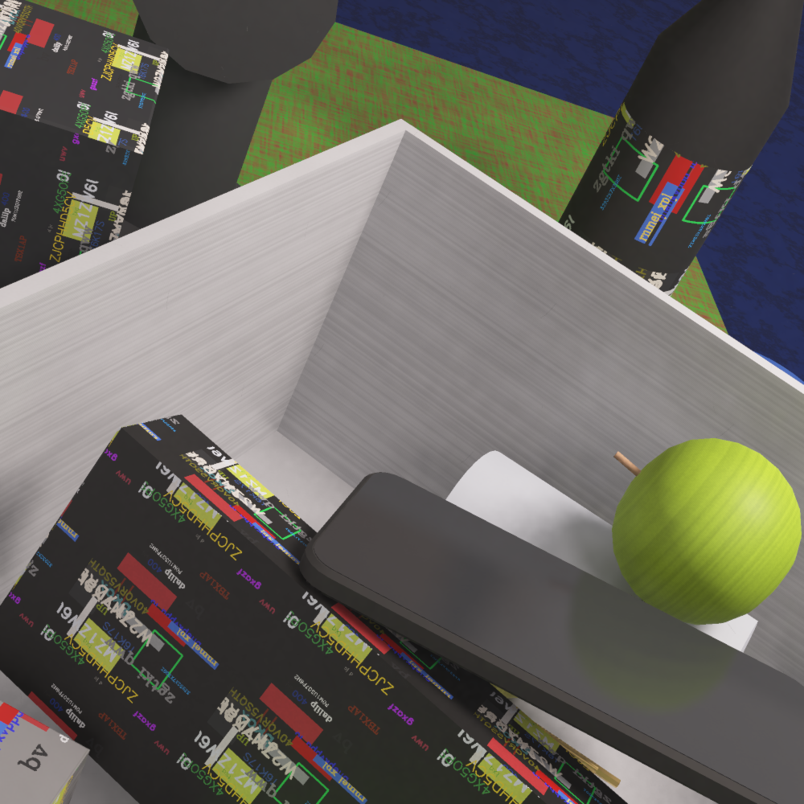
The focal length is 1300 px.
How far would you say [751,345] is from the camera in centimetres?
262.4

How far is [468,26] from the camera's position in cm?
336.5

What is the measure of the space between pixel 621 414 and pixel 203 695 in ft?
0.718

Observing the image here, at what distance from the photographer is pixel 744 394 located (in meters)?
0.486

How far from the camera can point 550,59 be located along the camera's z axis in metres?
3.403

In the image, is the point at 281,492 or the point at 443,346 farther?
the point at 281,492

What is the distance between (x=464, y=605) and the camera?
368mm

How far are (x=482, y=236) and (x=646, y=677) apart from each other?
0.681 ft

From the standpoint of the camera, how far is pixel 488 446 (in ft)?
1.819

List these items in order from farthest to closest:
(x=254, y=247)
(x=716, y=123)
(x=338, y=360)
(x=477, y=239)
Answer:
(x=716, y=123) → (x=338, y=360) → (x=477, y=239) → (x=254, y=247)

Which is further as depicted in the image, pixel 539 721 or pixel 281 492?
pixel 281 492

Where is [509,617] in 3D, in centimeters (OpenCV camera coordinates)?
(3.1, 6.2, 37.2)

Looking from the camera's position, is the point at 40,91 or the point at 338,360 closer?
the point at 40,91

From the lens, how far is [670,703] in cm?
36.5

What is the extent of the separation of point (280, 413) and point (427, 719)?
272mm

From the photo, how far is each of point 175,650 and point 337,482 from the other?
0.233 m

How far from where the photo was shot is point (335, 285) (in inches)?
21.93

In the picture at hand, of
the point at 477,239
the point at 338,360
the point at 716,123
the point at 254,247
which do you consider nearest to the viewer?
the point at 254,247

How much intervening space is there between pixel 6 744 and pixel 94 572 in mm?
53

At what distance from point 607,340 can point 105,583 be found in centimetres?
22.4

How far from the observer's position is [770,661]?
1.723 ft

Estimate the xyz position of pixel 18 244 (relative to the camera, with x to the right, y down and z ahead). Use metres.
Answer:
(-0.116, -0.048, 0.394)

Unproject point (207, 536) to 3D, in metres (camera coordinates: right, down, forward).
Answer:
(-0.055, 0.038, 0.366)
